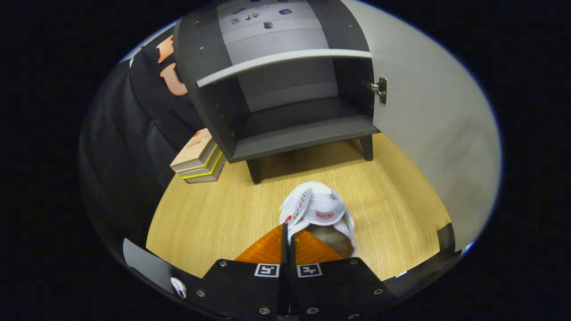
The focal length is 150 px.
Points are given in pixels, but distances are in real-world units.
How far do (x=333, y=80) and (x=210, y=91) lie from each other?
1.285ft

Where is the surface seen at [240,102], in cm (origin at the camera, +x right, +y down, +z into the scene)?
(-14.8, -22.0, 38.2)

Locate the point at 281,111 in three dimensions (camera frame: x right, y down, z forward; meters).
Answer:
(-0.024, -0.191, 0.415)

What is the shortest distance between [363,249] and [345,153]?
278mm

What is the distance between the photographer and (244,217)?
0.296m

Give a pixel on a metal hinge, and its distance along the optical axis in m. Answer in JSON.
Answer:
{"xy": [379, 89], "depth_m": 0.186}

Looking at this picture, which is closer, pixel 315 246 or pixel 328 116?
pixel 315 246

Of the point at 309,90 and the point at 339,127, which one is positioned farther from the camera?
the point at 309,90

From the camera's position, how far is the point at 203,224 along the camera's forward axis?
0.984ft

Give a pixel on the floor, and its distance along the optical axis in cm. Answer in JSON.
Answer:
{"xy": [214, 214], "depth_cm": 32.2}

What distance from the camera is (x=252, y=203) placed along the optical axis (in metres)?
0.323

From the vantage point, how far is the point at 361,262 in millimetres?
61

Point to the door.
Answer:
[437, 125]

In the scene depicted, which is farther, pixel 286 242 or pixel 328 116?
pixel 328 116

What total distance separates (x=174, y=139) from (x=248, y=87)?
0.706 m

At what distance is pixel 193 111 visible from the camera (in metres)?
0.650

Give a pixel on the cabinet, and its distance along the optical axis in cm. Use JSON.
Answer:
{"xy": [285, 107], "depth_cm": 44.0}

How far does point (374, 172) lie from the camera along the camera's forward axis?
29.5 cm

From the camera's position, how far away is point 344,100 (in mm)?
396

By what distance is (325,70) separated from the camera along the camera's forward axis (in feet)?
1.227

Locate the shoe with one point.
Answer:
[319, 209]

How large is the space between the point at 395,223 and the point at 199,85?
0.437 metres
